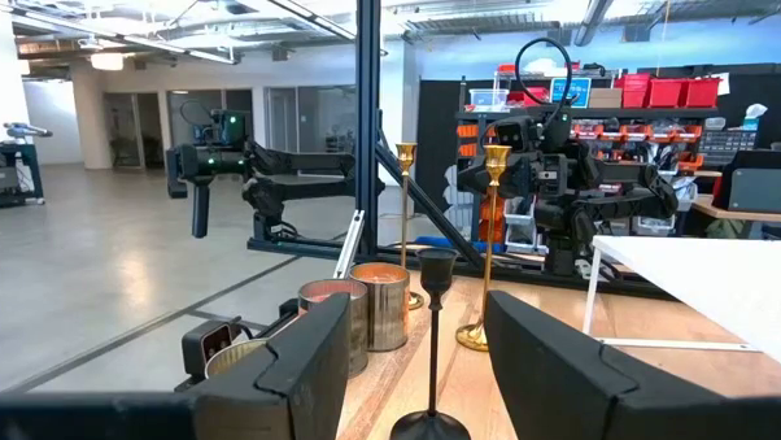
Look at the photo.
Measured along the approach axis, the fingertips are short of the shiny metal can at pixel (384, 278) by 0.370 m.
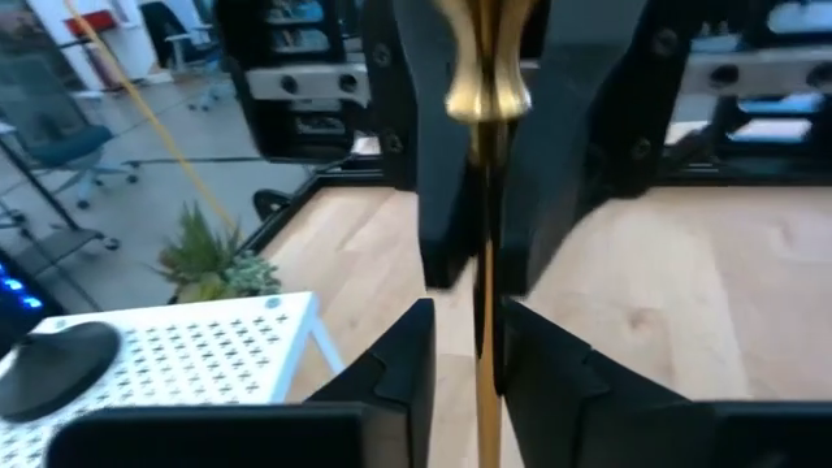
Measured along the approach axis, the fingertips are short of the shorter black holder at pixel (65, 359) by 0.113 m.
